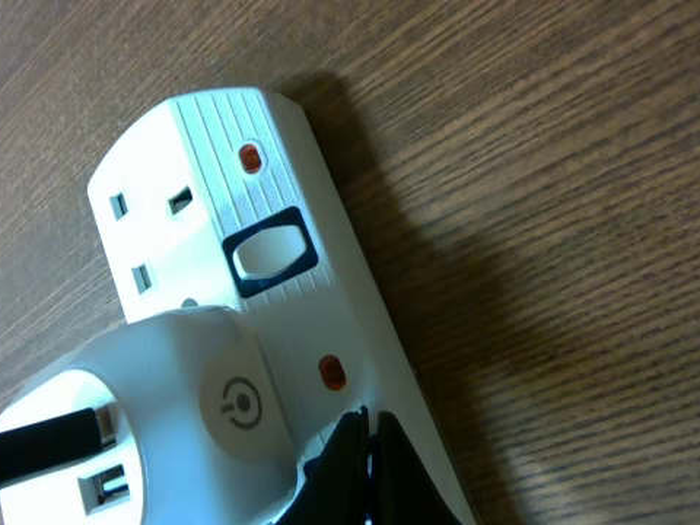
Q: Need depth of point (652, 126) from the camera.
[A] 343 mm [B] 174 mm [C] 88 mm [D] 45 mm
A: C
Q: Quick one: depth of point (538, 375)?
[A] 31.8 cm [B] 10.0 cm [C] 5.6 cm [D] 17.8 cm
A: B
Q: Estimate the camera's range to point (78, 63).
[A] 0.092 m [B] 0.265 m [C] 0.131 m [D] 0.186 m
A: D
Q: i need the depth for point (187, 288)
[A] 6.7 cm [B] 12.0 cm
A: B
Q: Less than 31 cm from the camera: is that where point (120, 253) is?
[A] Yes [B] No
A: A
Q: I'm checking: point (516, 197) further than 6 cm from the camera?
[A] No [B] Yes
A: B
